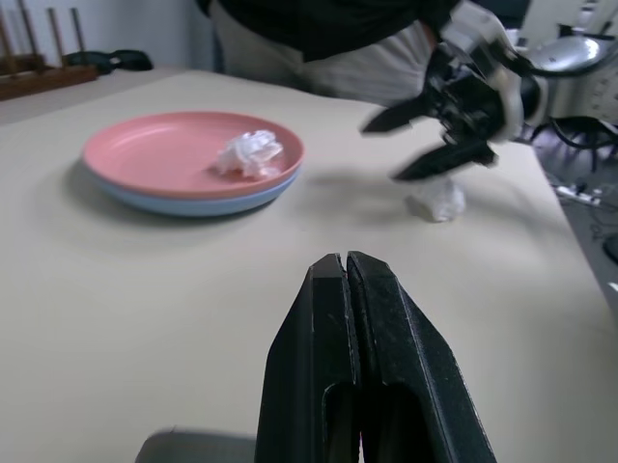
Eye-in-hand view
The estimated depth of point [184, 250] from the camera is 269 mm.
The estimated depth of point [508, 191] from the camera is 425 mm.
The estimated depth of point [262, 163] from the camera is 337 mm.
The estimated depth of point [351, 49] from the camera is 714 mm.
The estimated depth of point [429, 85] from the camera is 336 mm.
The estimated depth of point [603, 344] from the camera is 244 mm.
